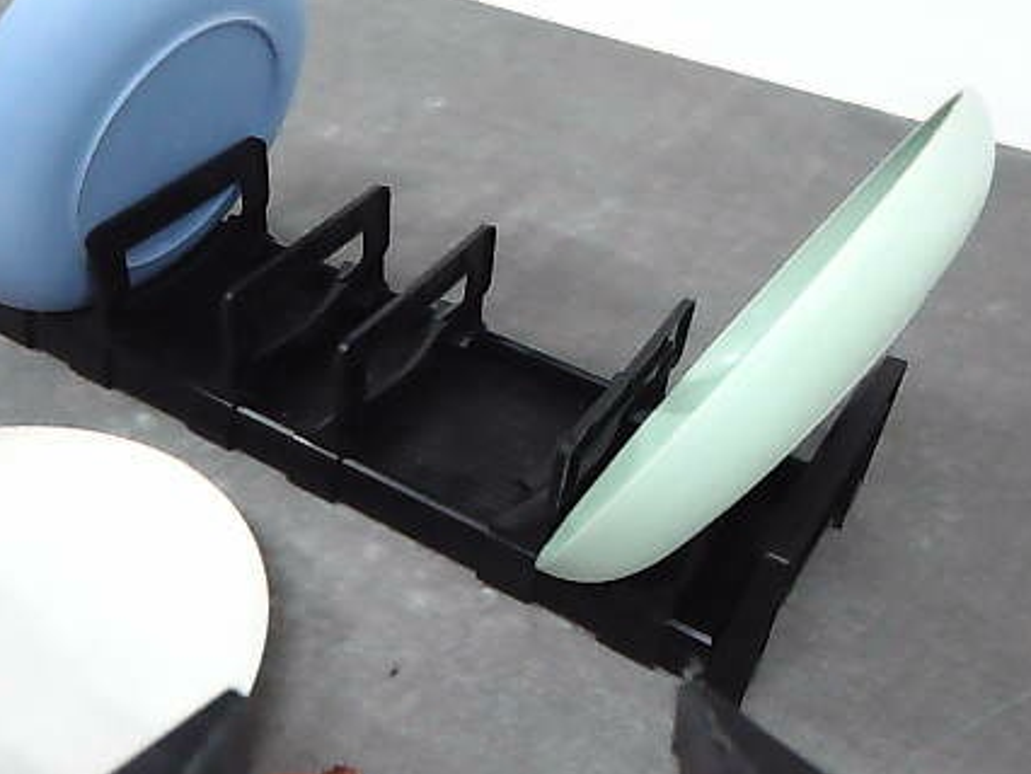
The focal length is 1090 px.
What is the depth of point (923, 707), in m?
0.380
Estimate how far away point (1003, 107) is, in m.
0.661
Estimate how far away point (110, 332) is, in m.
0.469
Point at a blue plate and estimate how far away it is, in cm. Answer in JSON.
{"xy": [146, 52], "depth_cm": 39.2}
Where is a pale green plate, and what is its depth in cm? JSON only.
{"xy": [819, 325], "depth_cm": 26.5}
